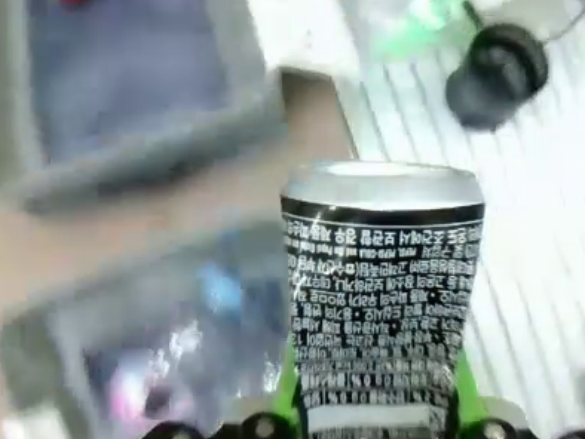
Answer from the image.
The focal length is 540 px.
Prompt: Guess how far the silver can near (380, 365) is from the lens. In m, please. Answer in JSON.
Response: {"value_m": 0.116}

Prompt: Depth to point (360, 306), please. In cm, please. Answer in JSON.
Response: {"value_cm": 11.4}

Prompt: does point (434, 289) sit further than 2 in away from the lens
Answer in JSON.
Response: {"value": true}

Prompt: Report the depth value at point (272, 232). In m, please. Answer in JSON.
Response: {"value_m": 0.412}

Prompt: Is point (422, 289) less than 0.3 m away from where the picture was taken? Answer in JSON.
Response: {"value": true}

